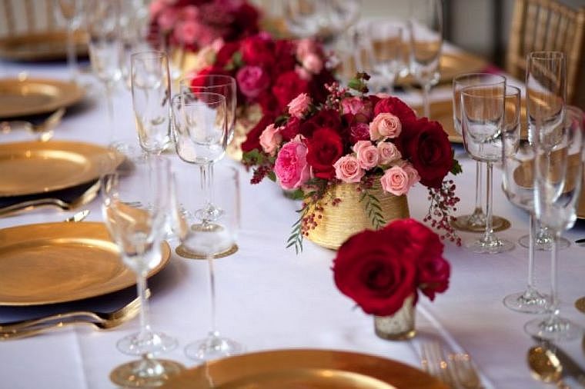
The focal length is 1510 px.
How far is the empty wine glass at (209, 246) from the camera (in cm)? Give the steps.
Opposite edges: (206, 162), (210, 359)
Actual size ≈ 22.4 cm
Size in the image = sqrt((210 - 206)^2 + (359 - 162)^2) = 197 px
Distance = focal length * actual size / size in the image = 1510 * 22.4 / 197 = 171.7 cm
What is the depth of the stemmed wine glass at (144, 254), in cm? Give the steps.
Opposite edges: (136, 163), (148, 388)
Actual size ≈ 25.8 cm
Size in the image = sqrt((148 - 136)^2 + (388 - 163)^2) = 225 px
Distance = focal length * actual size / size in the image = 1510 * 25.8 / 225 = 173.1 cm
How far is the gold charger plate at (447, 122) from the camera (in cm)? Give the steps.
Opposite edges: (414, 109), (526, 109)
Actual size ≈ 19.8 cm
Size in the image = 526 - 414 = 112 px
Distance = focal length * actual size / size in the image = 1510 * 19.8 / 112 = 266.9 cm
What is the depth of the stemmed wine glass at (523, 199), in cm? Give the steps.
Opposite edges: (519, 90), (522, 313)
Actual size ≈ 26.9 cm
Size in the image = sqrt((522 - 519)^2 + (313 - 90)^2) = 223 px
Distance = focal length * actual size / size in the image = 1510 * 26.9 / 223 = 182.1 cm
